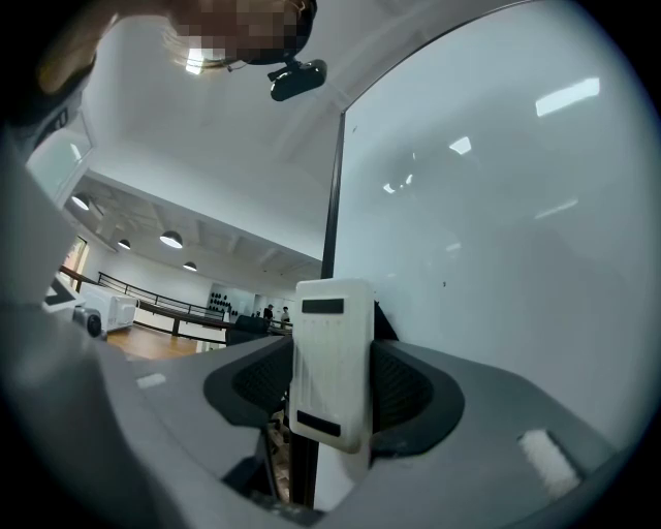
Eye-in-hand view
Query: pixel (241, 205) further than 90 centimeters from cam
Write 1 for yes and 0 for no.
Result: 1
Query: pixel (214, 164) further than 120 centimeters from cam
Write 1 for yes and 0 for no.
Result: 1
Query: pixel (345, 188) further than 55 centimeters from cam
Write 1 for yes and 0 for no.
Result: 0
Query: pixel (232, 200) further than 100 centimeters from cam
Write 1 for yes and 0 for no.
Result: 1
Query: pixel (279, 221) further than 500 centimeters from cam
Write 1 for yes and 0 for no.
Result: 0
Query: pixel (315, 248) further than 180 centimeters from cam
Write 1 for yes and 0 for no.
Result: 1
